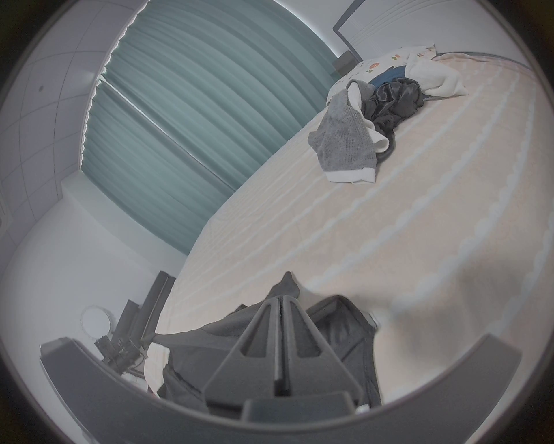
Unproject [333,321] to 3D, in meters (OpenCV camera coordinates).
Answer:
(0.057, 0.100, 0.129)

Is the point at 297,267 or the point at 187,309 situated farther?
the point at 187,309

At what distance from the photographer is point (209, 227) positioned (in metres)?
1.170

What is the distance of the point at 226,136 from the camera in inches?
52.35

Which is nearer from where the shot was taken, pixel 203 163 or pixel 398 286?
pixel 398 286

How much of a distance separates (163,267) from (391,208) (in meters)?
2.804

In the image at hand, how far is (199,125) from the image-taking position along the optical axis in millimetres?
1245

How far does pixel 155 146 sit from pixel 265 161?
51.81 inches

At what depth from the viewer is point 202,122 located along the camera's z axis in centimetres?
123.0

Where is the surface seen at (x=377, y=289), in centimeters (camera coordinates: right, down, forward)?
(10.5, 7.0, 13.0)

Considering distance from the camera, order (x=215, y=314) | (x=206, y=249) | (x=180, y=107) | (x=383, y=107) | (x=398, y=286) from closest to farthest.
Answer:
(x=398, y=286), (x=383, y=107), (x=215, y=314), (x=206, y=249), (x=180, y=107)

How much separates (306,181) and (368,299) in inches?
12.60

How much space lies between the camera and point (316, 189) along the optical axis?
33.5 centimetres

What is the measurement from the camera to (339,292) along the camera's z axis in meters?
0.161

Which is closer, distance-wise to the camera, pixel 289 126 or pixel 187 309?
pixel 187 309

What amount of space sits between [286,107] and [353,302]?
5.083 feet

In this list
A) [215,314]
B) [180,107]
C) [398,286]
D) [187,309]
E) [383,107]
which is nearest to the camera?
[398,286]

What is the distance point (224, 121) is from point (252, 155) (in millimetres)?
435

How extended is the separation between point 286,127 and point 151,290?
9.088ft

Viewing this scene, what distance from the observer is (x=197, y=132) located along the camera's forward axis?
128.9 cm

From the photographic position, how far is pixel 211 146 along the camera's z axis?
4.536 feet

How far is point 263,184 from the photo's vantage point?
71.8cm

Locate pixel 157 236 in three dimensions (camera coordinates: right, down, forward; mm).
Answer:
(-2003, 245, 2101)
